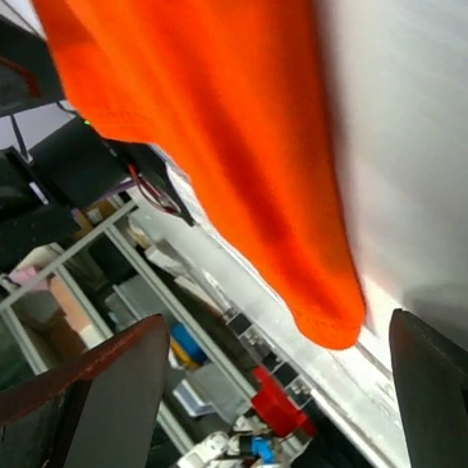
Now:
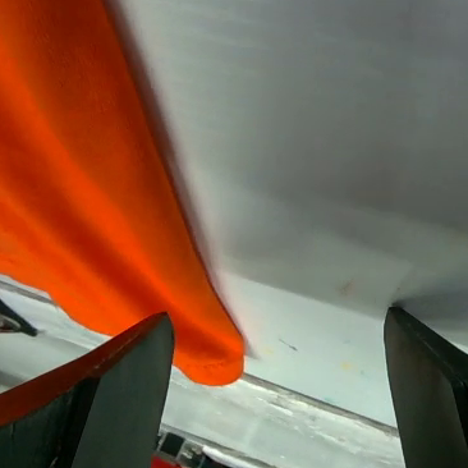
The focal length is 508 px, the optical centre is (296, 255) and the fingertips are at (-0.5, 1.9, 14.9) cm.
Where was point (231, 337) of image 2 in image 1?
[353, 302]
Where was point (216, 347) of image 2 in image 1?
[334, 305]
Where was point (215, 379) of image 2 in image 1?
[324, 339]
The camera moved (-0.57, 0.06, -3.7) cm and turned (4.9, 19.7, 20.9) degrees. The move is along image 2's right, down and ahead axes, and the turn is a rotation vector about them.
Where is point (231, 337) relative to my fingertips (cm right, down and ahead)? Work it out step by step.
In image 1: (353, 302)
Lens distortion: small
Without the rotation = (353, 302) rotated by (-4.9, -19.7, -20.9) degrees = (201, 355)
Shift in x = 201 - 231 = -30 px
Pixels from centre = 201 - 296 = -95 px
Depth = (focal length × move right - pixels from centre × move ahead) / shift = (508 × (-0.57) - (-95) × (-3.7)) / (-30) = (-289.56 - 351.5) / (-30) = -641.06 / (-30) = 21.4 cm
Right of the camera = (x - centre x) × depth / focal length = (231 - 296) × 21.4 / 508 = -2.7 cm
Down from the camera = (y - centre y) × depth / focal length = (337 - 255) × 21.4 / 508 = 3.5 cm
Offset = (right, down, depth) - fingertips = (-2.7, 3.5, 21.4) - (-0.5, 1.9, 14.9) = (-2.2, 1.6, 6.5) cm
Would closing now pinch that exact spot? no
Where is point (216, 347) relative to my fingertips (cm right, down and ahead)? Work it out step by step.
In image 1: (334, 305)
Lens distortion: small
Without the rotation = (334, 305) rotated by (-4.9, -19.7, -20.9) degrees = (184, 366)
Shift in x = 184 - 216 = -32 px
Pixels from centre = 184 - 296 = -112 px
Depth = (focal length × move right - pixels from centre × move ahead) / shift = (508 × (-0.57) - (-112) × (-3.7)) / (-32) = (-289.56 - 414.4) / (-32) = -703.96 / (-32) = 22.0 cm
Right of the camera = (x - centre x) × depth / focal length = (216 - 296) × 22.0 / 508 = -3.5 cm
Down from the camera = (y - centre y) × depth / focal length = (347 - 255) × 22.0 / 508 = 4.0 cm
Offset = (right, down, depth) - fingertips = (-3.5, 4.0, 22.0) - (-0.5, 1.9, 14.9) = (-3.0, 2.1, 7.1) cm
Would closing now pinch that exact spot? no
